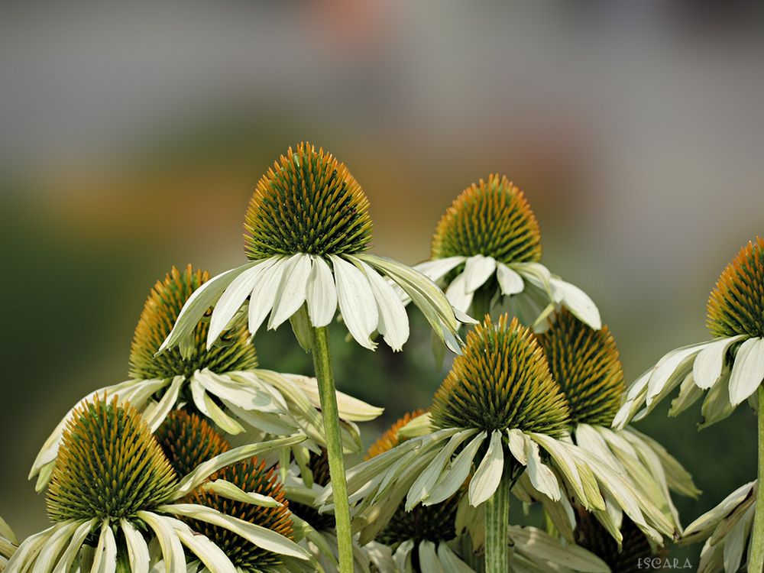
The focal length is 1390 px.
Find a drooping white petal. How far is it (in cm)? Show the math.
Location: (238, 528)
Endpoints: (159, 506), (309, 554)
Apparent size = sqrt((309 - 159)**2 + (554 - 506)**2) = 157 px
Real size ~ 4.0 cm
Depth = focal length * real size / apparent size = 1390 * 4.0 / 157 = 35.4 cm
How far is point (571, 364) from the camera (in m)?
0.444
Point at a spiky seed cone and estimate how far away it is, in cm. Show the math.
Location: (500, 383)
Endpoints: (448, 374), (564, 397)
Apparent size = sqrt((564 - 448)**2 + (397 - 374)**2) = 118 px
Real size ~ 3.3 cm
Depth = focal length * real size / apparent size = 1390 * 3.3 / 118 = 38.9 cm
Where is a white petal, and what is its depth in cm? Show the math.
Location: (201, 305)
Endpoints: (157, 353), (257, 260)
Apparent size = sqrt((257 - 157)**2 + (353 - 260)**2) = 137 px
Real size ~ 3.4 cm
Depth = focal length * real size / apparent size = 1390 * 3.4 / 137 = 34.5 cm
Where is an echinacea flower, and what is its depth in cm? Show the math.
Location: (212, 381)
Endpoints: (81, 399), (380, 409)
Apparent size = sqrt((380 - 81)**2 + (409 - 399)**2) = 299 px
Real size ~ 9.0 cm
Depth = focal length * real size / apparent size = 1390 * 9.0 / 299 = 41.8 cm
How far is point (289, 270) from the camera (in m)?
0.350
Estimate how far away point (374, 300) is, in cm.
33.8
